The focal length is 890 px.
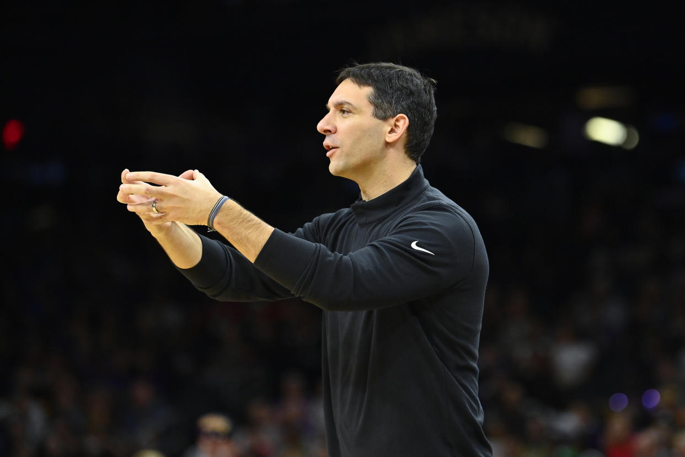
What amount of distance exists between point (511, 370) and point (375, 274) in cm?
744

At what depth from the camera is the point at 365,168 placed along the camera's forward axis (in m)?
2.98

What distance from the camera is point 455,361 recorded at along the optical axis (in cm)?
279

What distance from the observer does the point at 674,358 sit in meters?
9.00

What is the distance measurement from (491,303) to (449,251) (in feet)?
27.3

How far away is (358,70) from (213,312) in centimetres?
912

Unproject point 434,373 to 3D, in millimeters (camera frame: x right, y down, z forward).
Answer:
(282, 447, 2738)

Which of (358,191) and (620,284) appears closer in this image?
(620,284)

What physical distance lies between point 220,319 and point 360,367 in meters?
8.77

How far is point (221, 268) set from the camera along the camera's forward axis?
3.04 m

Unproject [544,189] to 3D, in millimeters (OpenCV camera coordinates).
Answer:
(2948, -567, 12984)

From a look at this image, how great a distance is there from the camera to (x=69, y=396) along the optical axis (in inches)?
404

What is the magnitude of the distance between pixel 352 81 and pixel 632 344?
7.35 meters

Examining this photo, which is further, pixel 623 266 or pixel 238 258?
pixel 623 266

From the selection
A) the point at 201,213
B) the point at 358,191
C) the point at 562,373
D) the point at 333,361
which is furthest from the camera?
the point at 358,191

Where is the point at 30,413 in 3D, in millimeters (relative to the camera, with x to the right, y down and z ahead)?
(-3474, 2057, 9898)

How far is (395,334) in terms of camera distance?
2.78 meters

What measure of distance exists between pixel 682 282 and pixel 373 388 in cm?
773

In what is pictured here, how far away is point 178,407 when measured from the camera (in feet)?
33.4

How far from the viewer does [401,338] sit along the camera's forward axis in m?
2.77

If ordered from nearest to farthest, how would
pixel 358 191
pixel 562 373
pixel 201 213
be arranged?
pixel 201 213 < pixel 562 373 < pixel 358 191

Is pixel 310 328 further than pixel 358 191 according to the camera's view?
No

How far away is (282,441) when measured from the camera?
30.0ft
